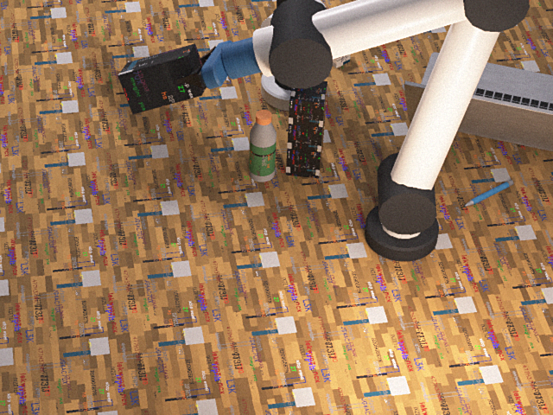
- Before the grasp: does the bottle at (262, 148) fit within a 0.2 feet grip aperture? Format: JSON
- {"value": true}
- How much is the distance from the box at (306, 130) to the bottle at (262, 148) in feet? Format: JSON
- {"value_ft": 0.3}
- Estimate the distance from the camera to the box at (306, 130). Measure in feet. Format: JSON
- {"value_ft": 9.1}
